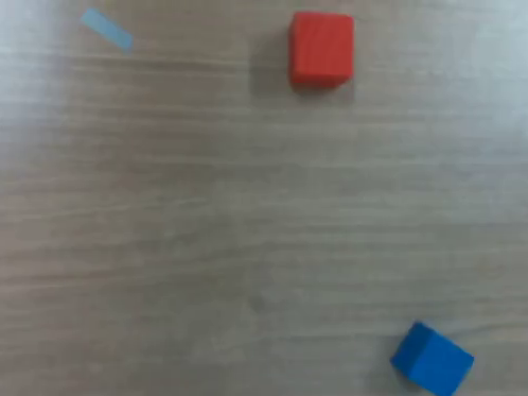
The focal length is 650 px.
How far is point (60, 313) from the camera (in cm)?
29.0
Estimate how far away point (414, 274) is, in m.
0.33
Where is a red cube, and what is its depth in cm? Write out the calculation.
Location: (321, 36)
Opposite edges: (289, 49), (353, 49)
Apparent size = 353 - 289 = 64 px
Physical size ≈ 2.7 cm
Depth = focal length * physical size / apparent size = 650 * 2.7 / 64 = 27.4 cm
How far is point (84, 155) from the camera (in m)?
0.29
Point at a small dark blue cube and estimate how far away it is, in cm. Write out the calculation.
Location: (427, 358)
Opposite edges: (401, 342), (461, 380)
Apparent size = sqrt((461 - 401)^2 + (380 - 342)^2) = 71 px
Physical size ≈ 3.5 cm
Depth = focal length * physical size / apparent size = 650 * 3.5 / 71 = 32.0 cm
